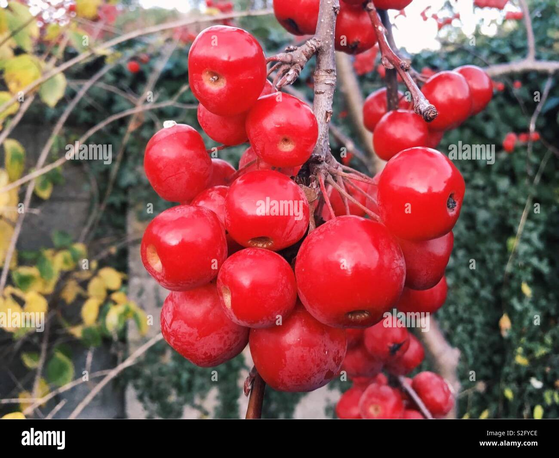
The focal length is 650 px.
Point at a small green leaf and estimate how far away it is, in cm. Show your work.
Pixel: (59, 370)
Edges: (59, 351), (60, 385)
Apparent size = sqrt((60 - 59)^2 + (385 - 351)^2) = 34 px
True size: about 2.1 cm
Depth = focal length * true size / apparent size = 650 * 2.1 / 34 = 40.1 cm
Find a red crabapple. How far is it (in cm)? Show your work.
Pixel: (350, 272)
Edges: (331, 325), (368, 219)
Apparent size = sqrt((368 - 331)^2 + (325 - 219)^2) = 112 px
True size: about 2.8 cm
Depth = focal length * true size / apparent size = 650 * 2.8 / 112 = 16.2 cm
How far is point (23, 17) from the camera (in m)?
0.301
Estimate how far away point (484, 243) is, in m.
0.460
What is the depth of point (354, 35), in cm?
18.9
